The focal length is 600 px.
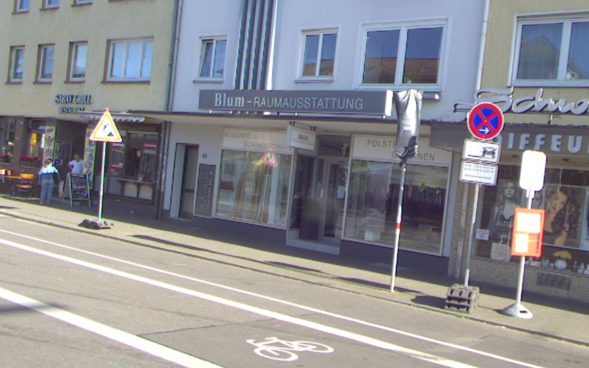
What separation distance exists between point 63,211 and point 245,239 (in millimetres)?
6971

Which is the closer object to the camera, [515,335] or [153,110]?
[515,335]

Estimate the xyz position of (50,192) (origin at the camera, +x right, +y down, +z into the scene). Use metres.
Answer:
(-8.03, 0.32, 21.87)

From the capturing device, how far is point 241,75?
57.3 ft

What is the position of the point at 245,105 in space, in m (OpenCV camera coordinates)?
(-1.18, -1.88, 15.58)

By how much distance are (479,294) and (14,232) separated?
10.3 m

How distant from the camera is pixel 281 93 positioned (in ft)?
48.5

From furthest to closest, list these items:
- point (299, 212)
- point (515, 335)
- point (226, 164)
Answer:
point (226, 164) > point (299, 212) > point (515, 335)

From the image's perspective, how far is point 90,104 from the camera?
74.3ft

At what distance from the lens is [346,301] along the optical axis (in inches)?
373

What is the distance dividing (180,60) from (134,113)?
2362 millimetres

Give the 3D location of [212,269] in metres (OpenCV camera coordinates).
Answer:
(-1.50, 1.55, 11.61)

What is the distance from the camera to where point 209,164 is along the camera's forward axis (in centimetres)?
1834

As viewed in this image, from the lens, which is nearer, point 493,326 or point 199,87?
point 493,326

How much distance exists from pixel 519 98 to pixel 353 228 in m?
5.85

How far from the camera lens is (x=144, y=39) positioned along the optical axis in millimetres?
21057

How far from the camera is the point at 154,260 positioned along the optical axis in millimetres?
12047

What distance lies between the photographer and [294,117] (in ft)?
46.7

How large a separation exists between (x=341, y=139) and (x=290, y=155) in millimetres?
1568

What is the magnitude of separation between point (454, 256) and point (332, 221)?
6672mm

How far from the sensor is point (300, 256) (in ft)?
47.4

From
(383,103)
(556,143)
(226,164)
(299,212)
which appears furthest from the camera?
(226,164)

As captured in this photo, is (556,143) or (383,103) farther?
(383,103)
